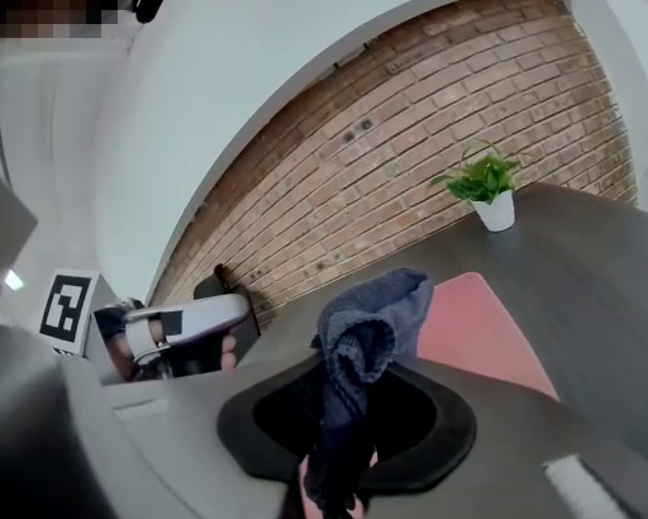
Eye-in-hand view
The real-world distance between point x=408, y=252 and the dark blue cloth seen at x=358, y=368 is approximately 59.4cm.
The real-world distance between point x=347, y=371 and point x=294, y=124 is approximately 77.3cm.
The real-world distance between point x=327, y=146 and point x=437, y=199 is approximately 42.4cm.
